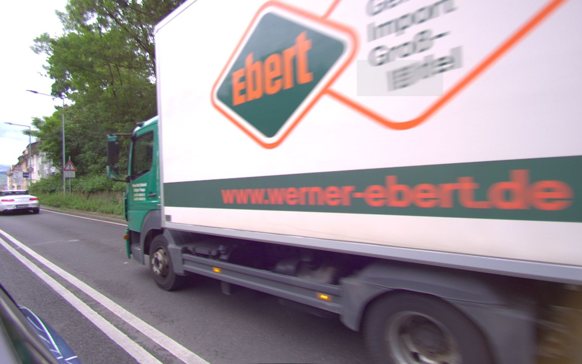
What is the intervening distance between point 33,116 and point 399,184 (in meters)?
32.1

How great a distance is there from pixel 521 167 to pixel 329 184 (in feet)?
3.56

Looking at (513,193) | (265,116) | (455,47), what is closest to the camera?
(513,193)

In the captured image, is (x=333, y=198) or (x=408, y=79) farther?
(x=333, y=198)

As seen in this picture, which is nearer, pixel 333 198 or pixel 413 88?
pixel 413 88

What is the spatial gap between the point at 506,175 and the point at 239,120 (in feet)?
6.89

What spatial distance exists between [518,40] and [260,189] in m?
1.90

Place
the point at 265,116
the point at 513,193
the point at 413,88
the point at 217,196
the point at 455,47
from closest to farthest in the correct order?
the point at 513,193
the point at 455,47
the point at 413,88
the point at 265,116
the point at 217,196

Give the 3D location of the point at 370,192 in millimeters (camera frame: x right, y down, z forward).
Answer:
(566, 73, 2038)

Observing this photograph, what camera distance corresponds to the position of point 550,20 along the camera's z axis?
1.40 m

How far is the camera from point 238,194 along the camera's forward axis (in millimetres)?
2815

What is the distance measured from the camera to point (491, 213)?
5.09 ft

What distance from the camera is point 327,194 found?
216 cm

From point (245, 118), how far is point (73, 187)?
26.6 m

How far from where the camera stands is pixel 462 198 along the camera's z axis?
1645 millimetres

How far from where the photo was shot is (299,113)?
7.86 ft

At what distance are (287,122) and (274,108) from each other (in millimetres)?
153

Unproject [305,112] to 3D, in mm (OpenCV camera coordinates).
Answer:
(147, -520, 2359)

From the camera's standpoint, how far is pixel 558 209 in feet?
4.55

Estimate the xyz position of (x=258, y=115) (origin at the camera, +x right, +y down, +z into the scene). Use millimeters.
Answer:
(-246, -553, 2633)

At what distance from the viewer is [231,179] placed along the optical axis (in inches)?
114

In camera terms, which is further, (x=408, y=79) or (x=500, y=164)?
(x=408, y=79)

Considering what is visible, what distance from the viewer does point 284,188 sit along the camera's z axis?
96.0 inches
